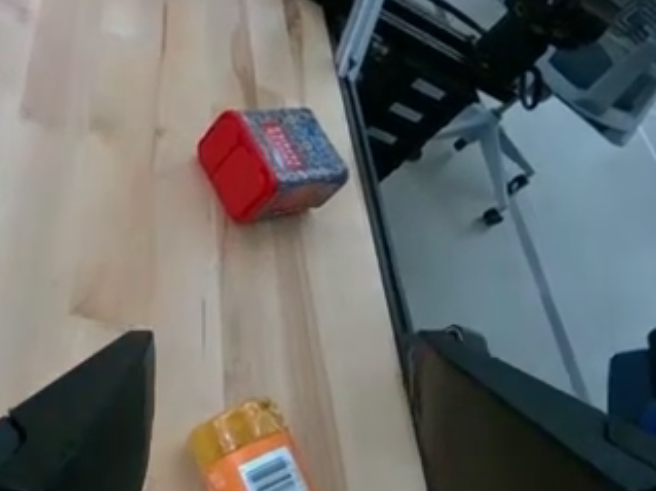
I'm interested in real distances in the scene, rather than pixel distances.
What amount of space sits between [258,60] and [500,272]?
1.979m

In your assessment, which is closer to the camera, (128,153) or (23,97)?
(23,97)

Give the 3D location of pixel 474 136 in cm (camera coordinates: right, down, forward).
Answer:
(56.1, -43.1, 273.3)

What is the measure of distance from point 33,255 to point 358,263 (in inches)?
9.44

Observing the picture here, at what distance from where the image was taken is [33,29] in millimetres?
414

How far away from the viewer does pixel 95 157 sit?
1.274ft

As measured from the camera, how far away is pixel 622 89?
7.664 feet

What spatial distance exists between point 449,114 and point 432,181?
1.661 meters

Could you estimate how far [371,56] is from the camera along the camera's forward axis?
0.748m

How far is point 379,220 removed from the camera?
1.755ft

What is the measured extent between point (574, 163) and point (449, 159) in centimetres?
106.7

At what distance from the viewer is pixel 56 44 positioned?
42.0 cm

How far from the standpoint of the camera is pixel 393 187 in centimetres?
229.5

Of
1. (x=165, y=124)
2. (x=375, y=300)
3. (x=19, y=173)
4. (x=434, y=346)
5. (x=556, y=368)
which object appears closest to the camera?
(x=434, y=346)

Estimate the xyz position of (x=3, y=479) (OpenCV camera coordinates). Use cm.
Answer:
(-2.9, 2.1, 5.7)

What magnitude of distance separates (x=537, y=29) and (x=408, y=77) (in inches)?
5.79

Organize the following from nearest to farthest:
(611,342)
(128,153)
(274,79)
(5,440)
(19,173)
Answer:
(5,440), (19,173), (128,153), (274,79), (611,342)

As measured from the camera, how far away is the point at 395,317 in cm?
48.1

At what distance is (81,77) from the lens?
0.418 metres

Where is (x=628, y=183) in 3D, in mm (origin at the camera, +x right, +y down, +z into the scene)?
(1534, -322, 3702)

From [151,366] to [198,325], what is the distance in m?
0.278

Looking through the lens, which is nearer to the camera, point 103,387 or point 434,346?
point 103,387

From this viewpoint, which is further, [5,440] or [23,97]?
[23,97]
